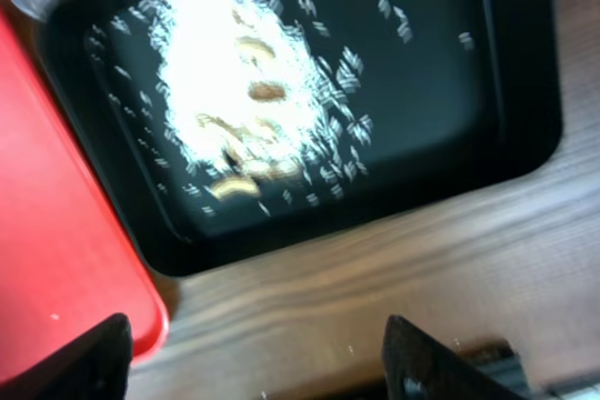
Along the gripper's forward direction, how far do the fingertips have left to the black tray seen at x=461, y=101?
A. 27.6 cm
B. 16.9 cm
B
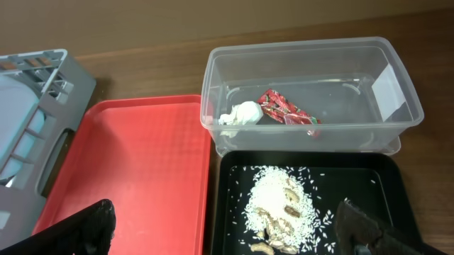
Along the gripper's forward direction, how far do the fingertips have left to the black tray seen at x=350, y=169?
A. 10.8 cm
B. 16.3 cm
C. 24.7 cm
C
